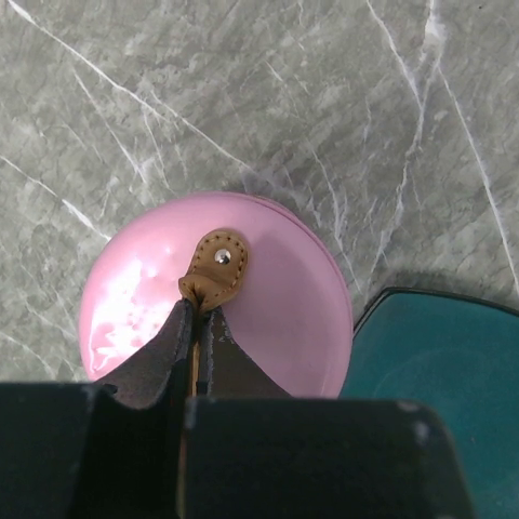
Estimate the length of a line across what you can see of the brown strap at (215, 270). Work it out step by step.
Real size ~ 1.9 cm
Opposite edges: (192, 259), (241, 284)
Apparent size = sqrt((241 - 192)**2 + (284 - 259)**2) = 55 px
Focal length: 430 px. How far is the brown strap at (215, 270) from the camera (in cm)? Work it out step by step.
Distance = focal length * real size / apparent size = 430 * 1.9 / 55 = 14.9 cm
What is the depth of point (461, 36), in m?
0.277
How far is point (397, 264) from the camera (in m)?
0.307
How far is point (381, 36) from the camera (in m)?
0.284
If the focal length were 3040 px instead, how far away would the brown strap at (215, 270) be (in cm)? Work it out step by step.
Distance = focal length * real size / apparent size = 3040 * 1.9 / 55 = 105.0 cm
